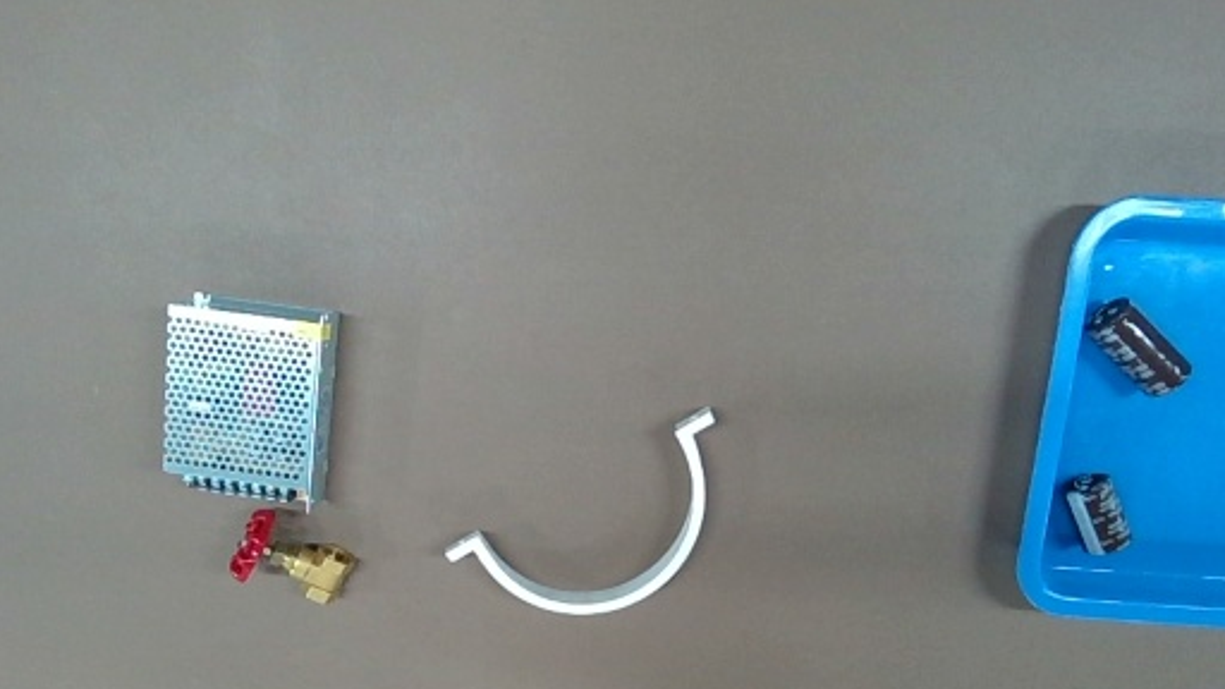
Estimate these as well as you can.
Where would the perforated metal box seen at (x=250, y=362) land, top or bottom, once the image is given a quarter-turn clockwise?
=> top
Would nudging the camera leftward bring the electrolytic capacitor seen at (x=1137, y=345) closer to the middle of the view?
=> no
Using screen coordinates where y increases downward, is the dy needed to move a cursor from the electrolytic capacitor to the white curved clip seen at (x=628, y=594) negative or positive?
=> positive
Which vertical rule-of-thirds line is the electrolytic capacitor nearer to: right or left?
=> right
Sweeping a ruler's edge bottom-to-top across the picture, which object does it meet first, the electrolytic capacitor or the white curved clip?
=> the white curved clip
